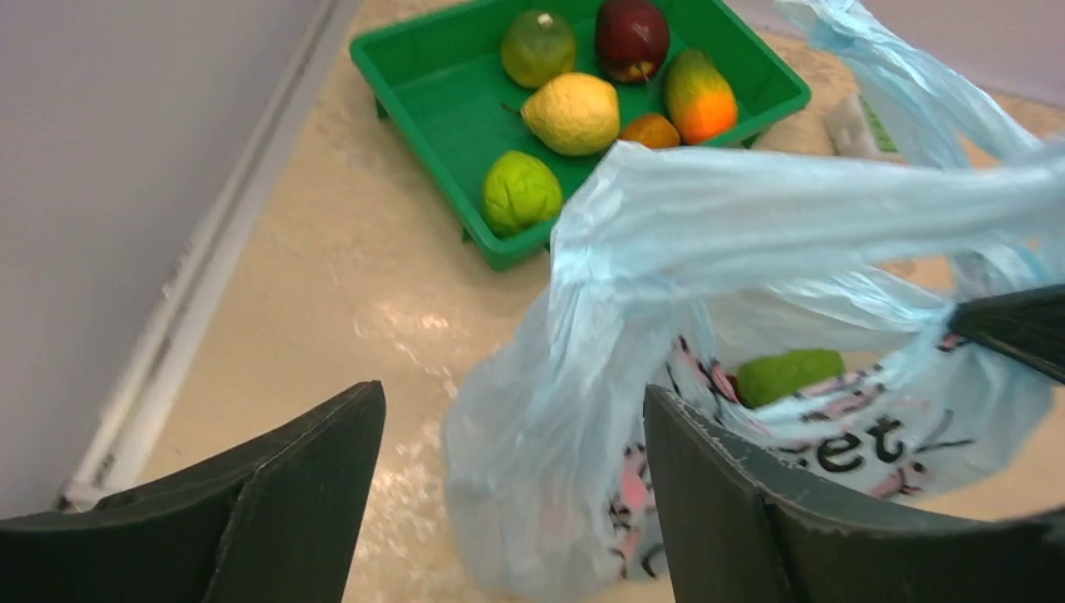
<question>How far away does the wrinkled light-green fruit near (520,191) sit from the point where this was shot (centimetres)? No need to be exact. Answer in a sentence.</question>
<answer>Measured from the camera, the wrinkled light-green fruit near (520,191) is 42 centimetres away.</answer>
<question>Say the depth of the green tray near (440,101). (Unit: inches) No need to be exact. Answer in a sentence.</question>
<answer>The green tray near (440,101) is at a depth of 20 inches.</answer>
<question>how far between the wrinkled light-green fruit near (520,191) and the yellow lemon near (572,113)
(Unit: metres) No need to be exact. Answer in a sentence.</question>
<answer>The distance separating the wrinkled light-green fruit near (520,191) and the yellow lemon near (572,113) is roughly 0.10 metres.</answer>
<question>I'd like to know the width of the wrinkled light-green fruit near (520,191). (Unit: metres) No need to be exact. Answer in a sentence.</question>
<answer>A gripper closing on the wrinkled light-green fruit near (520,191) needs an opening of about 0.06 metres.</answer>
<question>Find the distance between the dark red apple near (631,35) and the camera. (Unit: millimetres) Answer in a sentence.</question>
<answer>The dark red apple near (631,35) lies at roughly 515 millimetres from the camera.</answer>
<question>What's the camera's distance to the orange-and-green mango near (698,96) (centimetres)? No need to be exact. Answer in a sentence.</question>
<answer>The camera is separated from the orange-and-green mango near (698,96) by 50 centimetres.</answer>
